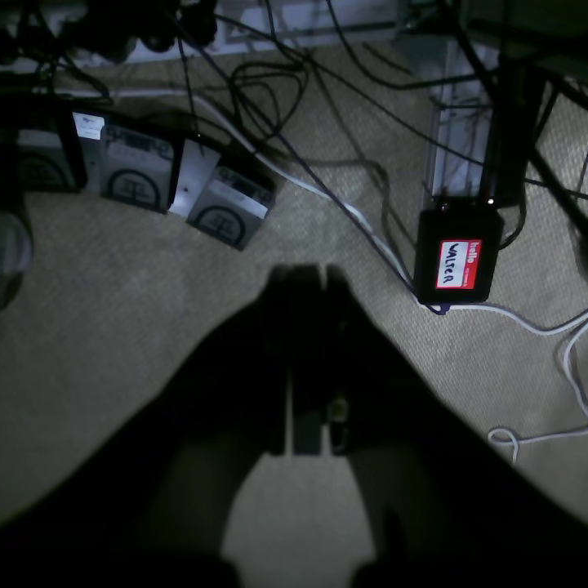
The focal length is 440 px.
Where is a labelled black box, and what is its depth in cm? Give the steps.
Pixel: (456, 256)
Opposite edges: (416, 251), (495, 258)
Size in pixels = √((495 - 416)² + (258 - 251)²) = 79 px
Physical size ≈ 10.1 cm
Distance from the camera = focal length · physical size / size in pixels = 440 · 10.1 / 79 = 56.3 cm
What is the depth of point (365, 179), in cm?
59.3
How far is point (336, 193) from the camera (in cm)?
61.0
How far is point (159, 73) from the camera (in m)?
0.525
